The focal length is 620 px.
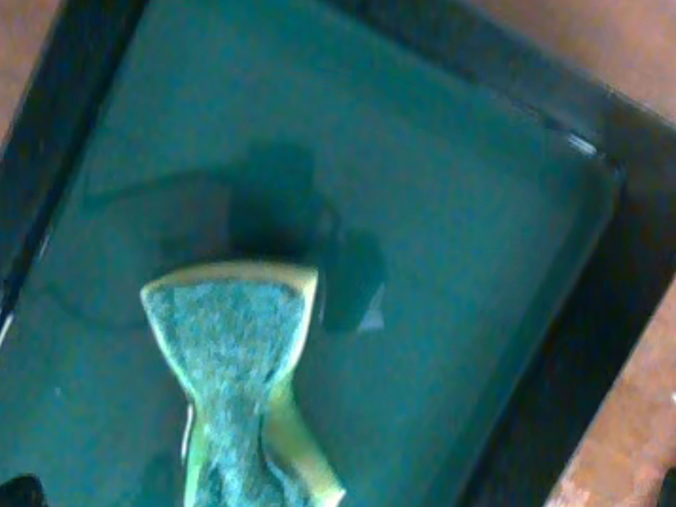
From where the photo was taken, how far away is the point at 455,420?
8.93 inches

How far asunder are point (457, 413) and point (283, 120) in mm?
123

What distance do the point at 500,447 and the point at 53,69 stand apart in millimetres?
189

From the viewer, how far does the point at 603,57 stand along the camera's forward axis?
0.725ft

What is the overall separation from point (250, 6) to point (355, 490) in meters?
0.174

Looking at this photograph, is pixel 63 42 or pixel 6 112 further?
pixel 6 112

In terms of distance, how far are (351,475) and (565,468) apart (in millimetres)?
78

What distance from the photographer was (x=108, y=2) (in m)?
0.181

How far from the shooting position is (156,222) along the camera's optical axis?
207 millimetres

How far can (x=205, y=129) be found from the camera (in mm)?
205

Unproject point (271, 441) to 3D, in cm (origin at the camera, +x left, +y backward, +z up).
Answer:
(2.1, -19.5, -6.1)

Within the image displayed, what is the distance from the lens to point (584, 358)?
203 millimetres

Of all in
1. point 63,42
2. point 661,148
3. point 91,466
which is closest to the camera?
point 63,42

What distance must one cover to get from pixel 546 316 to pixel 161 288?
13.7cm

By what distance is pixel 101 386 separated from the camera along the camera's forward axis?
0.212 meters

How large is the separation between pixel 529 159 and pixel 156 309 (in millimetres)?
136

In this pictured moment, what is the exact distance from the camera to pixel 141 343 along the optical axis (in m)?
0.212

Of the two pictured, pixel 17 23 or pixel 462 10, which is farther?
pixel 17 23

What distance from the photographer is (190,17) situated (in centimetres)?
20.1

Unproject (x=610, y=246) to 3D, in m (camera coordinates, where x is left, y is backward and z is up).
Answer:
(-0.097, -0.215, 0.002)

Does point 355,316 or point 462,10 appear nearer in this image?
point 462,10

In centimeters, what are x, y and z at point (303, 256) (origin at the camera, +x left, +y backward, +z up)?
(1.2, -21.4, -0.1)

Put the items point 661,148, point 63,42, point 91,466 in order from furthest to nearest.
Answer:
1. point 91,466
2. point 661,148
3. point 63,42
